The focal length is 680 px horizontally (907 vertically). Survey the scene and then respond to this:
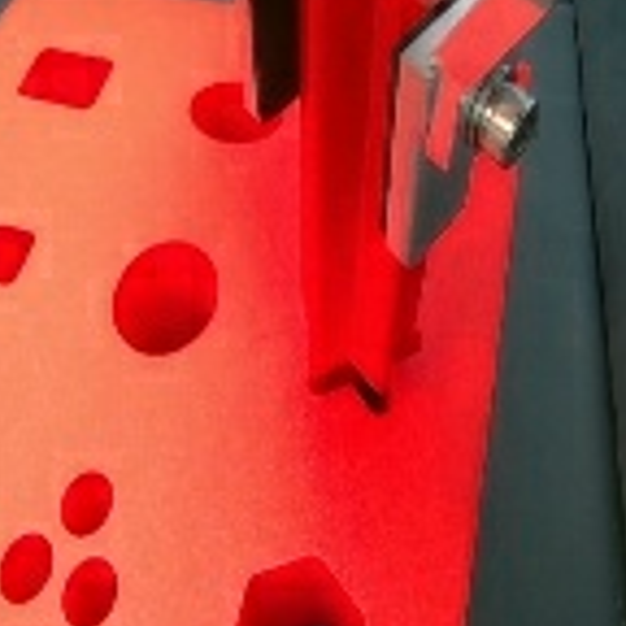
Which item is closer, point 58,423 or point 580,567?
point 58,423

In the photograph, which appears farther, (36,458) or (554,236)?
(554,236)

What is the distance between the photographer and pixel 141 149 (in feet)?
0.850

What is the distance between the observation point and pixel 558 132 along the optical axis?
32.0cm

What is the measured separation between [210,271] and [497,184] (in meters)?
0.105

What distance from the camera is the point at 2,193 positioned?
0.253 metres

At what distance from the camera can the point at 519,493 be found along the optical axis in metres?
0.244

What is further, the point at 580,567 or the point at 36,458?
the point at 580,567

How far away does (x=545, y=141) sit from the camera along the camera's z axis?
31.8cm

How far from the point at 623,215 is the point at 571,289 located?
0.032 m

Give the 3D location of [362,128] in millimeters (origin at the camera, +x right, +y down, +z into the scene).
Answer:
(11, -30, 144)

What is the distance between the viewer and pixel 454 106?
10.6cm

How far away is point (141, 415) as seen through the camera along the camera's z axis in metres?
0.210

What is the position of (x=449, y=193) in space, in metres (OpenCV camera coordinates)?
(0.026, -0.017, 0.129)

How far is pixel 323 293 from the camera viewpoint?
17.6 centimetres

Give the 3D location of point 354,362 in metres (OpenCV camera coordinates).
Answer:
(0.012, 0.011, 0.197)

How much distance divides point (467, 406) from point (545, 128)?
0.160 meters

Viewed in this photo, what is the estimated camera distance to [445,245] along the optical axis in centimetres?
23.2

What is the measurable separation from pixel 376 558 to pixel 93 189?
0.146 m

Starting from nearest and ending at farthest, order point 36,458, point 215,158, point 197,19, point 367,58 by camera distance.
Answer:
point 367,58
point 36,458
point 215,158
point 197,19

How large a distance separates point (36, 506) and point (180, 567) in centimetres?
4.6

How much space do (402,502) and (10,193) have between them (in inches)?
6.60

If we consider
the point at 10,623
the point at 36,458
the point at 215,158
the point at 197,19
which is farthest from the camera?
the point at 197,19
